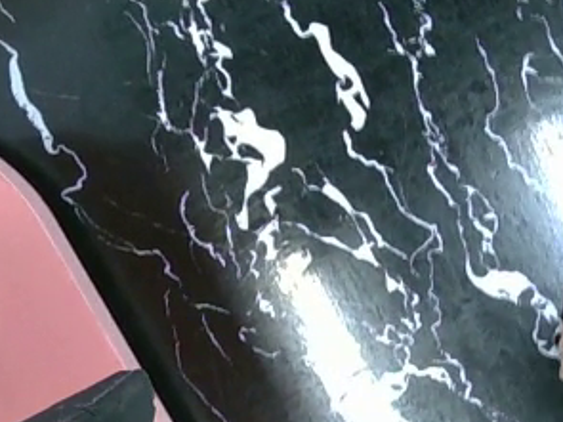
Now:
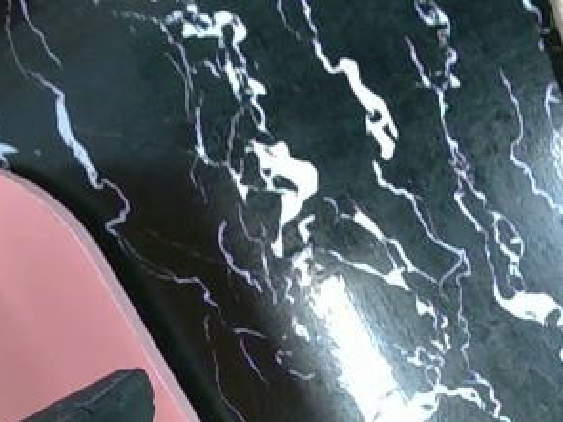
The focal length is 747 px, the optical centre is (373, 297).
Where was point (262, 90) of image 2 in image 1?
[228, 54]
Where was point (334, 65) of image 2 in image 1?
[304, 29]
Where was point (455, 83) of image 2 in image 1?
[429, 50]
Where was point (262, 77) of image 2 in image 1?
[228, 40]
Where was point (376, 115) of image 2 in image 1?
[347, 82]
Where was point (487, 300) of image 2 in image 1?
[459, 278]
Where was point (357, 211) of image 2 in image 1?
[326, 182]
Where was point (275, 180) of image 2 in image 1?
[241, 148]
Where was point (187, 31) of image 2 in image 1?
out of view
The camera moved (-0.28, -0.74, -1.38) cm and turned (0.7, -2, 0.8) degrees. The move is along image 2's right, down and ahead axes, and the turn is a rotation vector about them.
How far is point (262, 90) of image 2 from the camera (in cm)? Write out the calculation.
Match in image 1: (228, 54)
Lens distortion: small
Corrected for the turn = (228, 54) rotated by (-0.7, 2, -0.8) degrees = (252, 67)
Disparity in y = 67 - 90 = -23 px
Pixels from centre = 67 - 297 = -230 px
Depth = (focal length · move down - pixels from centre · move ahead) / disparity = (747 · (-0.74) - (-230) · (-1.38)) / (-23) = (-552.78 - 317.4) / (-23) = -870.18 / (-23) = 37.8 cm
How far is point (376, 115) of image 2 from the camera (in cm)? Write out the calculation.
Match in image 1: (347, 82)
Lens distortion: small
Corrected for the turn = (347, 82) rotated by (-0.7, 2, -0.8) degrees = (370, 92)
Disparity in y = 92 - 115 = -23 px
Pixels from centre = 92 - 297 = -205 px
Depth = (focal length · move down - pixels from centre · move ahead) / disparity = (747 · (-0.74) - (-205) · (-1.38)) / (-23) = (-552.78 - 282.9) / (-23) = -835.68 / (-23) = 36.3 cm
